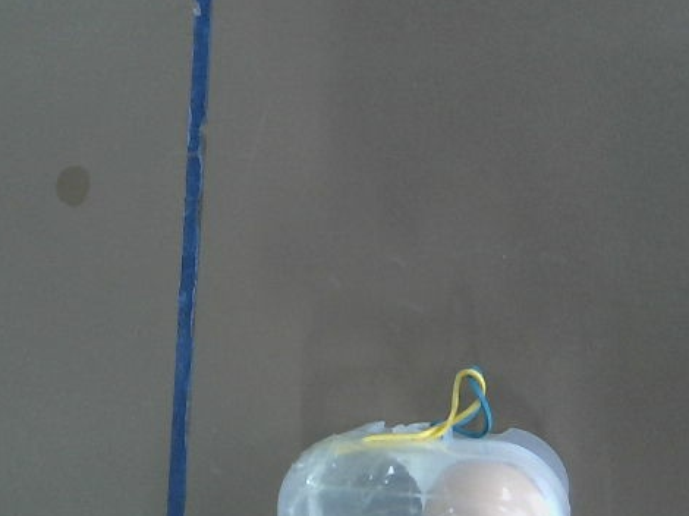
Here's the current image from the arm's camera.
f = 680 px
Range to point (x=74, y=118)?
a: 7.8 inches
b: 14.3 inches
Answer: b: 14.3 inches
If you stretched a string from point (x=440, y=148) straight to point (x=260, y=298), how long would it be?
a: 2.2 inches
b: 1.1 inches
c: 4.2 inches
d: 8.2 inches
Answer: c: 4.2 inches
5 inches: is point (x=597, y=389) farther than that from the camera?
a: Yes
b: No
Answer: a: Yes
